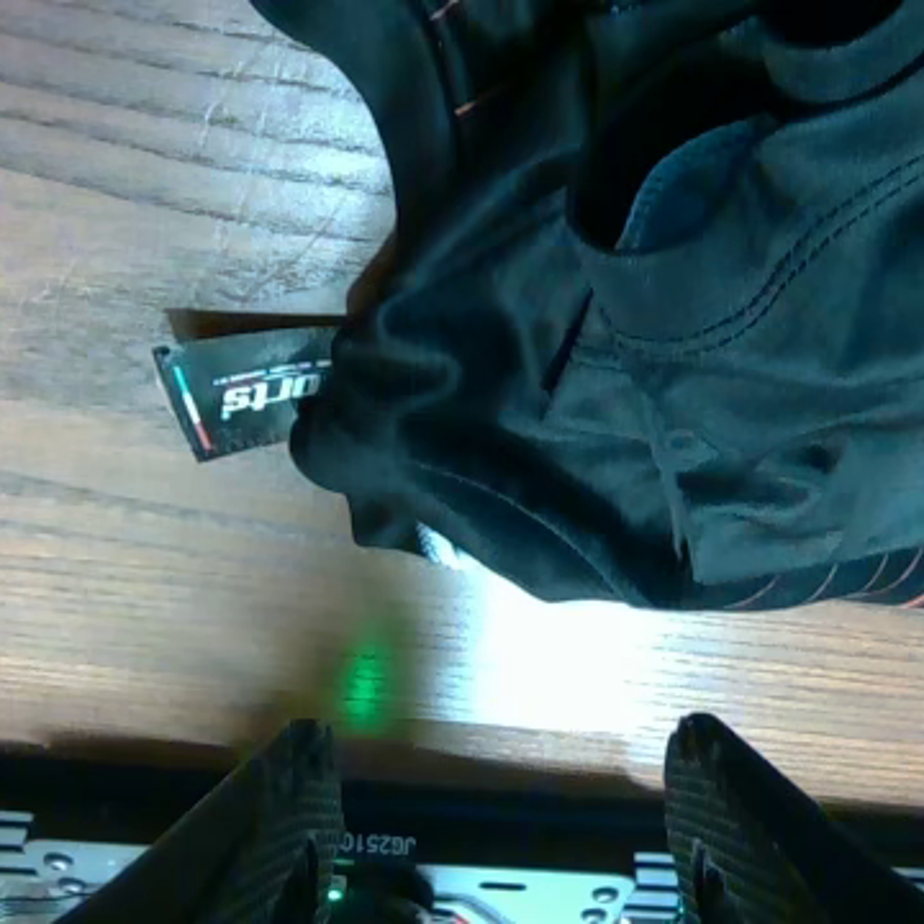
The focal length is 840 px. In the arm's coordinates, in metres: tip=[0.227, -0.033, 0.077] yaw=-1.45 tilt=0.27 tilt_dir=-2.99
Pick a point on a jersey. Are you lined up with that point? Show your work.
Jersey: pixel (884, 309)
Where the gripper would land: (498, 355)
Error right in the image ≈ 0.065 m
Error up in the image ≈ 0.016 m
Image right, in the arm's axes = (cos(yaw), sin(yaw)) = (cos(-1.45), sin(-1.45)) = (0.121, -0.993)
Image up, in the arm's axes = (-sin(yaw), cos(yaw)) = (0.993, 0.121)
Move = error right × image right + error up × image up = 0.065 × (0.121, -0.993) + 0.016 × (0.993, 0.121) = (0.024, -0.063) m
New position = tip + move = (0.227, -0.033) + (0.024, -0.063) = (0.251, -0.096) m
Length of the move = √(0.024² + (-0.063)²) = 0.067 m
Lined up (within 0.02 m)? 0.067 ≥ 0.02, so no
